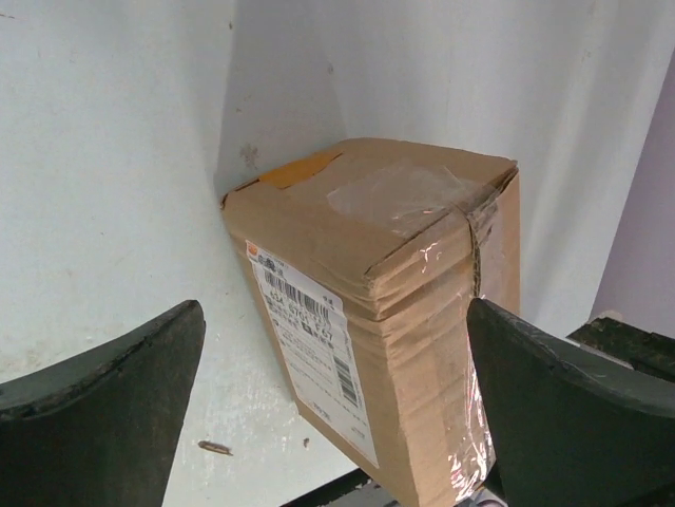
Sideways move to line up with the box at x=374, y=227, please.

Right by 1.6 cm

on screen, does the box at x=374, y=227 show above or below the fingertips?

Above

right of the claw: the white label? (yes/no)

No

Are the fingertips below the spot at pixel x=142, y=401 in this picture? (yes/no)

No

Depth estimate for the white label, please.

Roughly 21.3 cm

